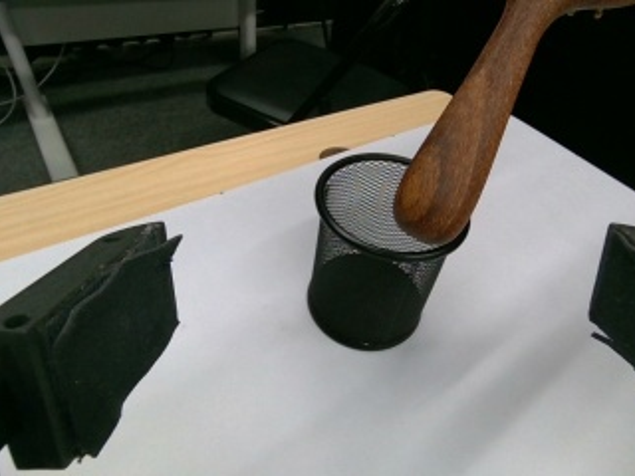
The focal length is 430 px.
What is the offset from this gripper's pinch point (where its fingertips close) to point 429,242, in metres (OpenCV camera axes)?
(0.025, 0.000, 0.057)

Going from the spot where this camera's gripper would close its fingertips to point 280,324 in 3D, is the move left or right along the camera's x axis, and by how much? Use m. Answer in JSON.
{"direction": "left", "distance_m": 0.044}

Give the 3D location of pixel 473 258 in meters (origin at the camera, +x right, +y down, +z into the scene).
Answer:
(0.132, 0.018, 0.355)

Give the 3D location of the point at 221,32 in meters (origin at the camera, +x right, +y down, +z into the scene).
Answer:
(-0.466, -1.006, 2.151)

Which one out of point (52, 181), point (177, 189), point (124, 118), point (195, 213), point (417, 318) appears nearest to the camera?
point (417, 318)

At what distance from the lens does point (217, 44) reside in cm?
206.9

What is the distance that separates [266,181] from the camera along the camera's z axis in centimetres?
39.9

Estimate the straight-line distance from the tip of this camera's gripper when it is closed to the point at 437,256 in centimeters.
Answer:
11.9

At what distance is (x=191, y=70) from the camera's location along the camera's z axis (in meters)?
1.865

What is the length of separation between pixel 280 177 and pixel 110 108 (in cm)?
145.1

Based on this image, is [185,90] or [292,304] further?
[185,90]

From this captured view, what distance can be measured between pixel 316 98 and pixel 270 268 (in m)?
0.545

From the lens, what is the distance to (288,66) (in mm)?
1051

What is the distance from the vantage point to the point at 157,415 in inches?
9.73

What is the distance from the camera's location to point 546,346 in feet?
0.985

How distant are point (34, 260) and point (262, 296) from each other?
0.159 m

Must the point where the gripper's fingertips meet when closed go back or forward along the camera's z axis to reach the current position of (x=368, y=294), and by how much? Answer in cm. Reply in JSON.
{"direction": "forward", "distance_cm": 13.6}

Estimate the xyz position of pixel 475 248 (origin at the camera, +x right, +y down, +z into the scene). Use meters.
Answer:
(0.137, 0.010, 0.364)

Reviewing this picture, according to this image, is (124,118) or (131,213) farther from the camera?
(124,118)

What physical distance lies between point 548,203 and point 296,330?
296 mm

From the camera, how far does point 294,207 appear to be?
378 mm

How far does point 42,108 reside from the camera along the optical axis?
4.747 ft

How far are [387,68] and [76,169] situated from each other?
0.939 metres

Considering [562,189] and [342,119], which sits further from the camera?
[342,119]

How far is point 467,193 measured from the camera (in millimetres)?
155

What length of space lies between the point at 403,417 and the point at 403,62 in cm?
108.7

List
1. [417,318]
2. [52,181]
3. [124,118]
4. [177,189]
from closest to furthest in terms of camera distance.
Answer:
[417,318] < [177,189] < [52,181] < [124,118]
